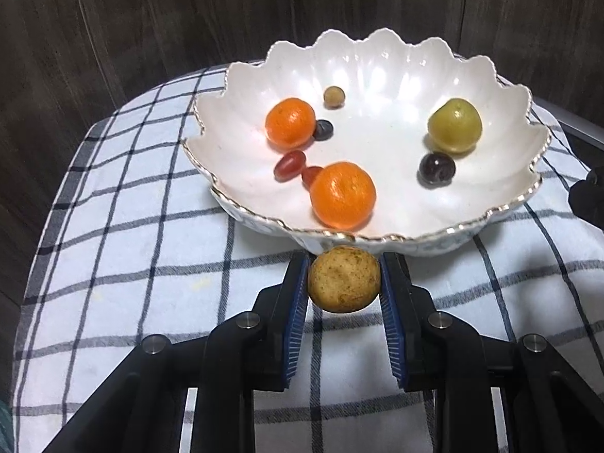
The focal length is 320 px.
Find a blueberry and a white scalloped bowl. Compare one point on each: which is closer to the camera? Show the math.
Blueberry: at (437, 168), depth ~ 23.4 cm
White scalloped bowl: at (393, 82), depth ~ 33.2 cm
Depths: 23.4 < 33.2
Closer to the camera: blueberry
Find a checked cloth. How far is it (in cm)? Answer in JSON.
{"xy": [139, 254], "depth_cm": 20.7}
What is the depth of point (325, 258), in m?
0.11
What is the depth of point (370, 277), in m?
0.11
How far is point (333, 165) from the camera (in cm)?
21.1
